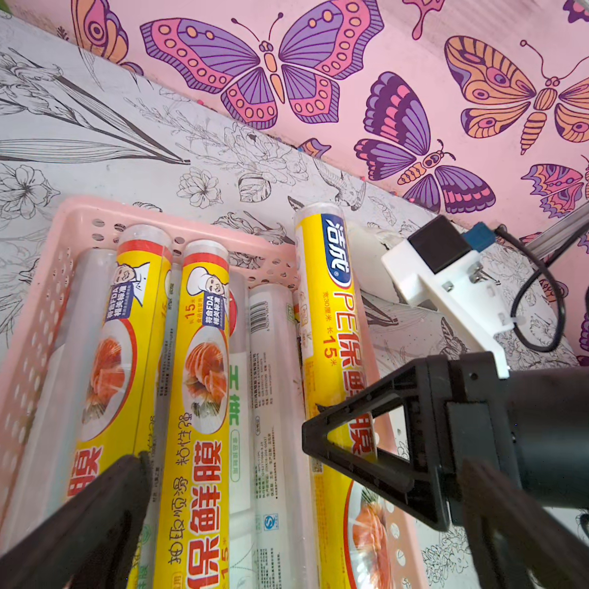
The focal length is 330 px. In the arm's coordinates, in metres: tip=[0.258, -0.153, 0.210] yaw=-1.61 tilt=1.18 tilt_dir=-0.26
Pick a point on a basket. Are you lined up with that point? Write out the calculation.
Basket: at (90, 222)
Where the gripper would land if lowered vertically: (203, 516)
Gap right in the image ≈ -0.114 m
Gap up in the image ≈ 0.171 m
Image right, in the arm's axes = (cos(yaw), sin(yaw)) = (cos(-1.61), sin(-1.61)) = (-0.039, -0.999)
Image up, in the arm's axes = (-sin(yaw), cos(yaw)) = (0.999, -0.039)
Move = gap right · image right + gap up · image up = -0.114 · (-0.039, -0.999) + 0.171 · (0.999, -0.039) = (0.175, 0.107) m
New position = tip + move = (0.258, -0.153) + (0.175, 0.107) = (0.433, -0.046) m
Length of the move = √(0.175² + 0.107²) = 0.205 m
Lined up (within 0.02 m)? 0.205 ≥ 0.02, so no
